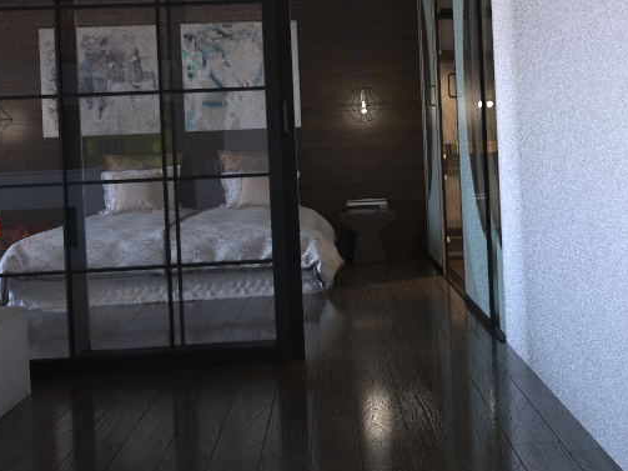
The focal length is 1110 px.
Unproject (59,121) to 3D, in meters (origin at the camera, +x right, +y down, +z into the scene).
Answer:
(-1.07, -0.49, 4.84)

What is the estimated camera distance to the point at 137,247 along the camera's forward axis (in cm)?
487

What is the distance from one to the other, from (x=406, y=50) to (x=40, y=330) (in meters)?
4.86

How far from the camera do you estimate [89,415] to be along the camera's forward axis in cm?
414

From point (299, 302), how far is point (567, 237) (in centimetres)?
164

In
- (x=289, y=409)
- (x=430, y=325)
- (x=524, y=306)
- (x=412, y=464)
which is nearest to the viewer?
(x=412, y=464)

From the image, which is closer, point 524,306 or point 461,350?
point 524,306

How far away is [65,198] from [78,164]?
0.50 feet

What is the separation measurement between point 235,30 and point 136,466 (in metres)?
2.08

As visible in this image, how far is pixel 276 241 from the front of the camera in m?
4.85

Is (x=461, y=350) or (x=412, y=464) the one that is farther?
(x=461, y=350)

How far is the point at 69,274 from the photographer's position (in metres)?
4.87

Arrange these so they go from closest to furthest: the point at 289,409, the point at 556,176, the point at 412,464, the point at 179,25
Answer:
the point at 412,464, the point at 556,176, the point at 289,409, the point at 179,25

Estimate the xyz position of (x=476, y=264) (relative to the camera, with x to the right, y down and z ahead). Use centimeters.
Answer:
(86, 15, 587)

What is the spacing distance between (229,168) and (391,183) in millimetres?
4327

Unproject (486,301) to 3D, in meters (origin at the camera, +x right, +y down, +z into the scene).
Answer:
(0.87, 0.33, 5.55)

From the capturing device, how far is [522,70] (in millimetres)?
4212

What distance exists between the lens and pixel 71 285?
4.89 m

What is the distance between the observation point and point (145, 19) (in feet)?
15.7

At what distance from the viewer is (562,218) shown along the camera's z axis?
3.62 meters

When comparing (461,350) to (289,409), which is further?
(461,350)

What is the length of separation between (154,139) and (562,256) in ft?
6.47

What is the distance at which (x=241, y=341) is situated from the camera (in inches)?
193
